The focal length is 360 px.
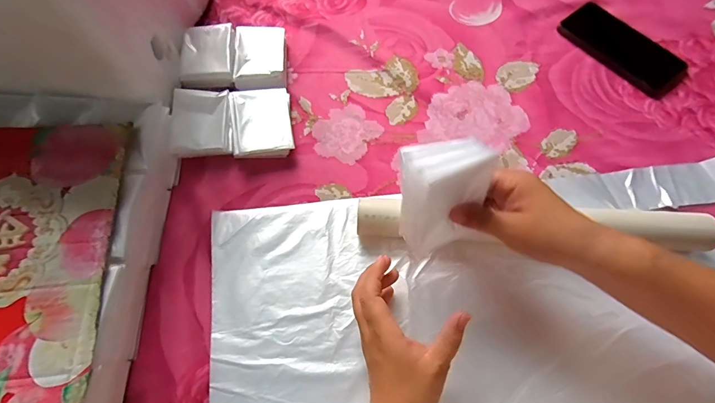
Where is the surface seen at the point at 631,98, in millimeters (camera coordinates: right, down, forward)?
(356, -134, 468)

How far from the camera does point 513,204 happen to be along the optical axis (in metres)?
0.287

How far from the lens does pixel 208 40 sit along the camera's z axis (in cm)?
46.5

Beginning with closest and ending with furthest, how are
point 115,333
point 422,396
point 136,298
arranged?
1. point 422,396
2. point 115,333
3. point 136,298

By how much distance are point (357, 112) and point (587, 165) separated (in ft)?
0.928

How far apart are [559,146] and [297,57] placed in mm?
358

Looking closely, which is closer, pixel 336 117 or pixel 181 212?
pixel 181 212

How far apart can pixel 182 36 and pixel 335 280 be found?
36.9 centimetres

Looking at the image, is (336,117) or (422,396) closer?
(422,396)

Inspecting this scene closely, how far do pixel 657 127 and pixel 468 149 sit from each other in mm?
339

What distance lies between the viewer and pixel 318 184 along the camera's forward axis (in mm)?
419

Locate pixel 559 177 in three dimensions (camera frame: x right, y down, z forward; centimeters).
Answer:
(23.5, -2.8, 42.0)

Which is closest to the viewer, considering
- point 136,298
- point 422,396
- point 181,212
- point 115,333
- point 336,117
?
point 422,396

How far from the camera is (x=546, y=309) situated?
364 millimetres

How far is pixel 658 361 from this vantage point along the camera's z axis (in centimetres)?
33.6

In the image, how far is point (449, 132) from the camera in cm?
44.9

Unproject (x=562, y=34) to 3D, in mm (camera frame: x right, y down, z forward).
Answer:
(291, -237, 511)

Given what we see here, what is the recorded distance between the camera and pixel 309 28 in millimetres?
514

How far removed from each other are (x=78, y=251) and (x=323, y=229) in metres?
0.224

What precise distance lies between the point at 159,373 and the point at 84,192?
186 millimetres

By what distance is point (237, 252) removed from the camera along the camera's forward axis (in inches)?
15.11

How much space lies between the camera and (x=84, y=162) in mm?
359
